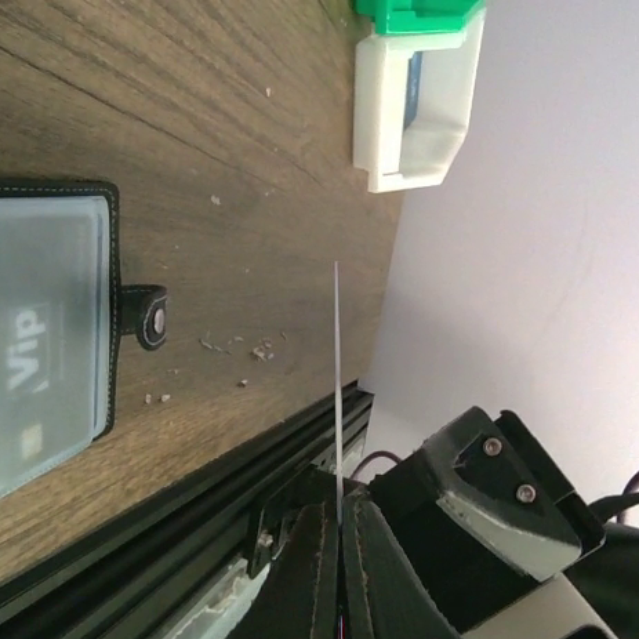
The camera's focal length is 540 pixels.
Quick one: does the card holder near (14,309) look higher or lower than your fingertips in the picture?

Higher.

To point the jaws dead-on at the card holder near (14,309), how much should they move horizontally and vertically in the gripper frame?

Left: 9.8 cm / up: 1.0 cm.

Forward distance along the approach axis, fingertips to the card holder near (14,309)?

Roughly 7.9 cm.

